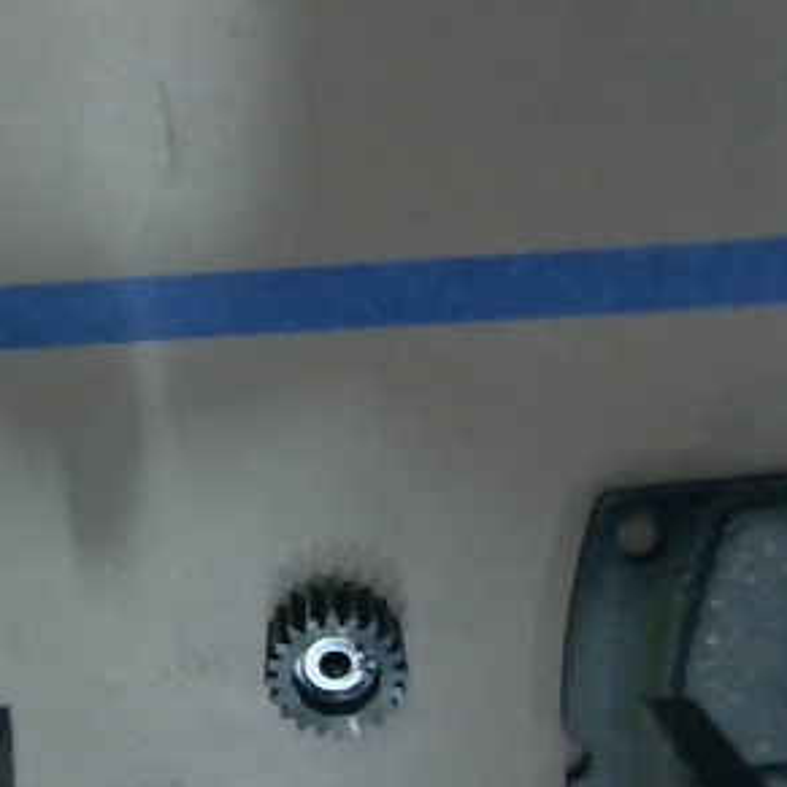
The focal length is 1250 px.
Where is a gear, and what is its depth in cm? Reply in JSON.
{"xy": [336, 650], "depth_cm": 19.6}
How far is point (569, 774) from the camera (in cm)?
20.3
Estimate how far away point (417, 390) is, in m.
0.190
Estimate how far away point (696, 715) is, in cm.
14.3
